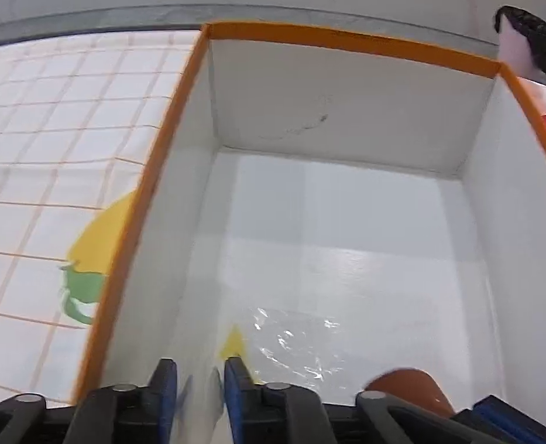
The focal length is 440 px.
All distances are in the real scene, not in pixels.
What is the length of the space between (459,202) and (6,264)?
0.344 meters

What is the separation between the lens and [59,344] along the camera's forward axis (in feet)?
0.764

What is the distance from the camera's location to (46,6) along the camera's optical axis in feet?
4.926

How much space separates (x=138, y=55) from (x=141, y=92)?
0.256 feet

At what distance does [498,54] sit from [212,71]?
146.0 centimetres

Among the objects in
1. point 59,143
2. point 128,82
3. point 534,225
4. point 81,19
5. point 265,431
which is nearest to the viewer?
point 265,431

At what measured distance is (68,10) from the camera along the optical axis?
1528mm

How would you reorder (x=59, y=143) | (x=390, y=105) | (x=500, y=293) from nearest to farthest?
(x=500, y=293) → (x=390, y=105) → (x=59, y=143)

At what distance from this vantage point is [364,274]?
0.280 meters

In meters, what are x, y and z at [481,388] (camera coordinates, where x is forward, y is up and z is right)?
(0.232, -0.095, 0.131)

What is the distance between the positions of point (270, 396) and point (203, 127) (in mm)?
222

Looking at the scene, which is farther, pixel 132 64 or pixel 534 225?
pixel 132 64

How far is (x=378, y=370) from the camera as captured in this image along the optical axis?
0.782 feet

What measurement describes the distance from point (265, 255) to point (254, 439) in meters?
0.196

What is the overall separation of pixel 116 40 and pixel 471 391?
1.668 feet

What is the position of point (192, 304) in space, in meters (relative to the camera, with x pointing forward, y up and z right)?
(0.258, -0.050, -0.048)

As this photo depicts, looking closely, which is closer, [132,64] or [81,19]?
[132,64]

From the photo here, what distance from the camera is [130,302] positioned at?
15.8cm

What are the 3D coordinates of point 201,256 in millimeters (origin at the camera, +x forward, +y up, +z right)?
(281, -22, -46)

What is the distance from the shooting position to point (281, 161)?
0.342 meters

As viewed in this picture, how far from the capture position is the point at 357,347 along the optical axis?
0.247 metres

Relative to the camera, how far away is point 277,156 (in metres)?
0.346

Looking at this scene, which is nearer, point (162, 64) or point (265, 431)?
point (265, 431)
